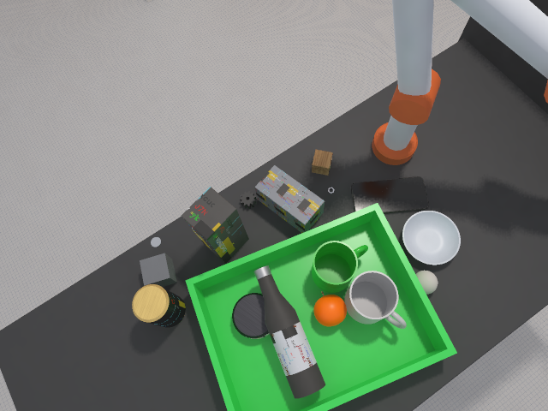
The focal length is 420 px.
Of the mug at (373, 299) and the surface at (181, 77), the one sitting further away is the surface at (181, 77).
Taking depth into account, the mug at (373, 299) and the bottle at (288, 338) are 20 cm apart.
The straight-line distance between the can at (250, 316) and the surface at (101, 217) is 124 cm.
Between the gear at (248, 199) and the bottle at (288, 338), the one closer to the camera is the bottle.
